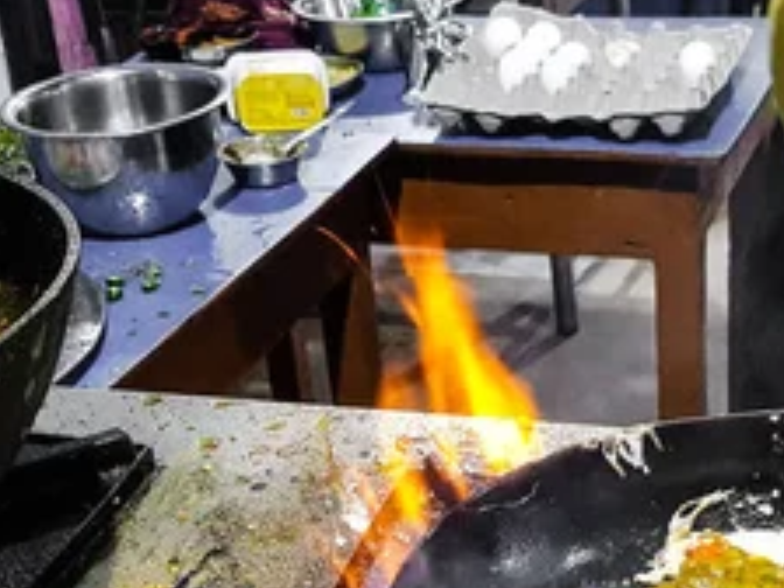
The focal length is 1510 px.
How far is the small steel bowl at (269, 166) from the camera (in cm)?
263.1
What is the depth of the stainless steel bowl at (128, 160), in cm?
241.0
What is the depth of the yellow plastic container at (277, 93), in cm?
282.4
